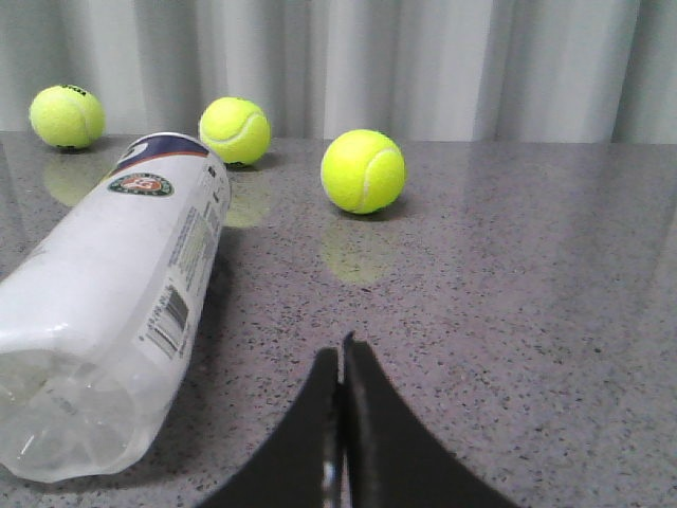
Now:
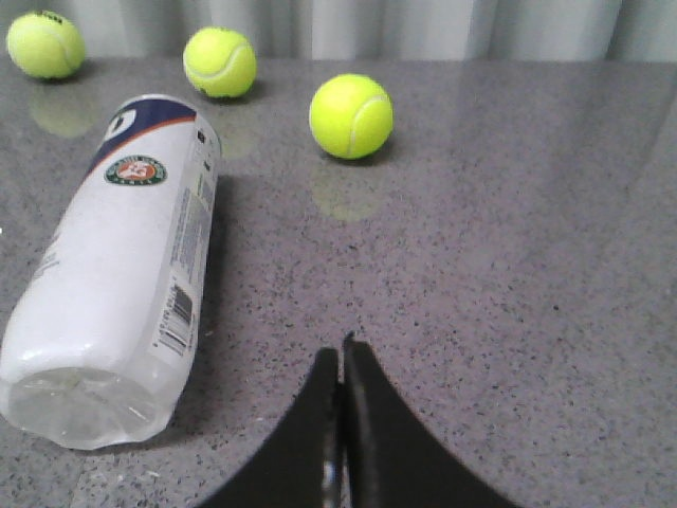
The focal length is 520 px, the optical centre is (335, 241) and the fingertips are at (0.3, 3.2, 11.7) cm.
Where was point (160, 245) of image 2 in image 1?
[158, 246]
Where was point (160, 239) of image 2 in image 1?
[159, 241]
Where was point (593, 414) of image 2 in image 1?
[661, 460]
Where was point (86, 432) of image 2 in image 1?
[47, 456]
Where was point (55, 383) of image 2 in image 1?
[18, 377]
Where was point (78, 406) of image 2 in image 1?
[42, 417]
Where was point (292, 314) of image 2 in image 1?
[299, 351]
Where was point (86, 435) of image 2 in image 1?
[46, 461]
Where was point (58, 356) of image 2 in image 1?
[28, 335]
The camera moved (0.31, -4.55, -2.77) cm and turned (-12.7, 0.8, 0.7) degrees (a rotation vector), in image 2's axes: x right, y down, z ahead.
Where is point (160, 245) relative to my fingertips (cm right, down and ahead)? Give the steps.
Match in image 1: (158, 246)
Lens distortion: small
With the camera's turn undone = (158, 246) rotated by (12.7, -0.8, -0.7) degrees = (145, 131)
Disparity in y = 131 - 245 = -114 px
Pixels from centre = 131 - 241 = -110 px
Depth = (focal length · move down - pixels from centre · move ahead) / disparity = (520 · (-4.55) - (-110) · (-2.77)) / (-114) = (-2366 - 304.7) / (-114) = -2670.7 / (-114) = 23.4 cm
Right of the camera = (x - centre x) · depth / focal length = (160 - 335) · 23.4 / 520 = -7.9 cm
Down from the camera = (y - centre y) · depth / focal length = (245 - 241) · 23.4 / 520 = 0.2 cm
From the fingertips = (right, down, depth) - fingertips = (-7.9, 0.2, 23.4) - (0.3, 3.2, 11.7) = (-8.2, -3.0, 11.7) cm
Is that point where the fingertips would close? no
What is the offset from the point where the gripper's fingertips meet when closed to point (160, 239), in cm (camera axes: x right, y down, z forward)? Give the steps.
Match in image 1: (159, 241)
Lens distortion: small
With the camera's turn undone = (159, 241) rotated by (12.7, -0.8, -0.7) degrees = (146, 126)
Disparity in y = 126 - 239 = -113 px
Pixels from centre = 126 - 241 = -115 px
Depth = (focal length · move down - pixels from centre · move ahead) / disparity = (520 · (-4.55) - (-115) · (-2.77)) / (-113) = (-2366 - 318.55) / (-113) = -2684.55 / (-113) = 23.8 cm
Right of the camera = (x - centre x) · depth / focal length = (160 - 335) · 23.8 / 520 = -8.0 cm
Down from the camera = (y - centre y) · depth / focal length = (239 - 241) · 23.8 / 520 = -0.1 cm
From the fingertips = (right, down, depth) - fingertips = (-8.0, -0.1, 23.8) - (0.3, 3.2, 11.7) = (-8.3, -3.3, 12.1) cm
Is that point where the fingertips would close? no
